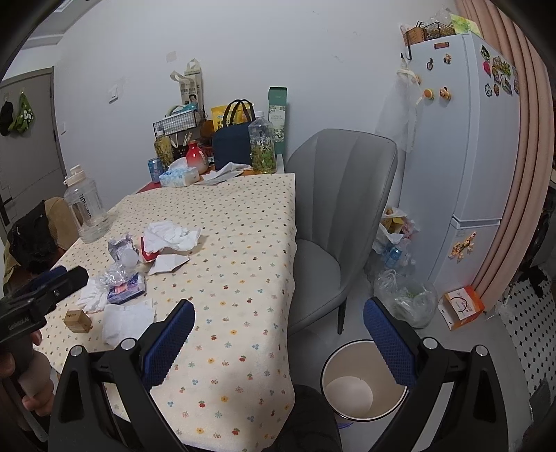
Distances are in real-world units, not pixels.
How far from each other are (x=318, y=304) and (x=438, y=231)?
742 millimetres

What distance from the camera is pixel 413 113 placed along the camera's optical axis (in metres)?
0.806

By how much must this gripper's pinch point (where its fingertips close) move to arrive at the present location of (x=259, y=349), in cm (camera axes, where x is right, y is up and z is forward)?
(-2.3, -9.2, 9.4)

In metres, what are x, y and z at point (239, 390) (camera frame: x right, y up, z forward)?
(-0.040, -0.159, 0.181)

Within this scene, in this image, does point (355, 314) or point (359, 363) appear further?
point (355, 314)

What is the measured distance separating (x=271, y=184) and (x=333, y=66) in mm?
807

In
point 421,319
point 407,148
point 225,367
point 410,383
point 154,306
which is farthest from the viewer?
point 407,148

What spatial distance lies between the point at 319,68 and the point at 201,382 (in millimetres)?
1259

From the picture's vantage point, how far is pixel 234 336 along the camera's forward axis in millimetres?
239

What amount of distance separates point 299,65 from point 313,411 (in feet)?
4.338

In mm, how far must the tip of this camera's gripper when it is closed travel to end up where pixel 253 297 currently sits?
171

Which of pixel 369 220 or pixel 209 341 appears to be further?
pixel 369 220

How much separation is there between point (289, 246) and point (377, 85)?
1.089 metres

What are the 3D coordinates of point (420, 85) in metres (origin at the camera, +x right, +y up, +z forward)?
(0.718, 0.773, 0.681)

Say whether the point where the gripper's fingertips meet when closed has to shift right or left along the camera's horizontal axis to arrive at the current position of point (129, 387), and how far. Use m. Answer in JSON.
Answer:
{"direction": "left", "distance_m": 0.048}

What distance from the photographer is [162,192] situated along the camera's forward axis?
2.307 ft

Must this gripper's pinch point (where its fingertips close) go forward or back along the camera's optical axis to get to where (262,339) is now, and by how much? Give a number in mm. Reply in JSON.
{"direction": "forward", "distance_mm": 106}

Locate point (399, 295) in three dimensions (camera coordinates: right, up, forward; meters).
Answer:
(0.595, -0.280, 0.900)

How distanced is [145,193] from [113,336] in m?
0.675

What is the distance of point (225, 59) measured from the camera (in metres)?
0.811

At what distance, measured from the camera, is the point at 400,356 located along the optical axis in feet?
0.221

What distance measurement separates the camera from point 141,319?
10.05 inches

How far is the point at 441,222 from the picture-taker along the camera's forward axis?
31.93 inches

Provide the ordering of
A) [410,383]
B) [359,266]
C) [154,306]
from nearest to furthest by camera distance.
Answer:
[410,383] → [154,306] → [359,266]

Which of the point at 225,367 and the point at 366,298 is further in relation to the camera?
the point at 366,298

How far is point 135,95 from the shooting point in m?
0.875

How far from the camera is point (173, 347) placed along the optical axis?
0.080 metres
